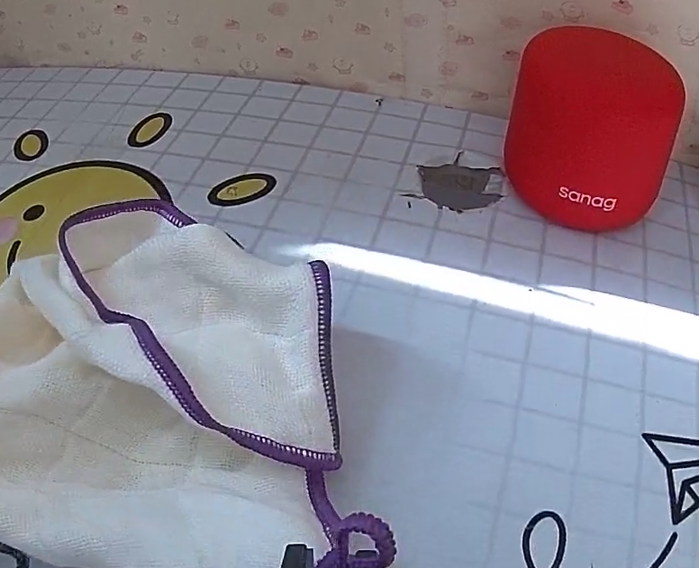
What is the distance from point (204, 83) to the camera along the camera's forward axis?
396 millimetres

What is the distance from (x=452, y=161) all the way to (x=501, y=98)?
58 millimetres

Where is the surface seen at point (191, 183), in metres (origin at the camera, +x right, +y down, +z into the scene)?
(-0.078, -0.052, 0.330)

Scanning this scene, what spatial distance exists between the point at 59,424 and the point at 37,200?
0.572 ft

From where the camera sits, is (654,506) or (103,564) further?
(654,506)

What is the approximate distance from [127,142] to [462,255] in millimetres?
194

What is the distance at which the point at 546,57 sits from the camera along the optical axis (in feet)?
0.89

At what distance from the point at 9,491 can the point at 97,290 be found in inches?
3.07

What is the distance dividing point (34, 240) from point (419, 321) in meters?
0.19

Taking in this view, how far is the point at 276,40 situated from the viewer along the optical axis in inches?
14.77

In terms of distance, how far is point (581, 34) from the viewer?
284mm

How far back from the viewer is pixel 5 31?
1.344ft

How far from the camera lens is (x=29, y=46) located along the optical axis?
0.41m

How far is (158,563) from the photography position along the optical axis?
156 mm

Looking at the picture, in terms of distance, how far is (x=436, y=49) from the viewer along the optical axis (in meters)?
0.35

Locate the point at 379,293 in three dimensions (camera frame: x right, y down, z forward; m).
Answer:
(0.013, 0.004, 0.280)

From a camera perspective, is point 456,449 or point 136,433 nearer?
point 136,433

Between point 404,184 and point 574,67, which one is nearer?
point 574,67

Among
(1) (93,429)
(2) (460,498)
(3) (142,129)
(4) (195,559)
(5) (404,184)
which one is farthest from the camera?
(3) (142,129)

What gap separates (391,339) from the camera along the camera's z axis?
0.26m

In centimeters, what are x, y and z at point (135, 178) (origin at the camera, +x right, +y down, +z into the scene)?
(-10.9, -5.7, 33.4)

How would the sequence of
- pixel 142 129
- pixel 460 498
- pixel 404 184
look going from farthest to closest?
pixel 142 129, pixel 404 184, pixel 460 498

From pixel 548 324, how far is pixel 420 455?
0.270ft
